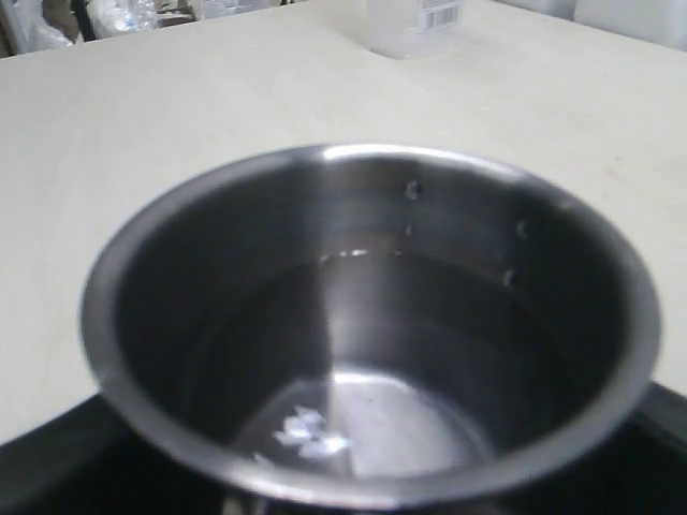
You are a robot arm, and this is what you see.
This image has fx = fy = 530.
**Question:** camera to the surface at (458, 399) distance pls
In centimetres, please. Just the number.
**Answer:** 12.7

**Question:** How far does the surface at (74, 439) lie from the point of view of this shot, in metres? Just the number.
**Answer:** 0.066

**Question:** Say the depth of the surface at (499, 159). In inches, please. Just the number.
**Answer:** 10.2

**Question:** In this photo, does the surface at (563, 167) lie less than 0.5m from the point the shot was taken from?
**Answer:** Yes.

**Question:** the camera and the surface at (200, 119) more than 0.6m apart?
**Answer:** No.

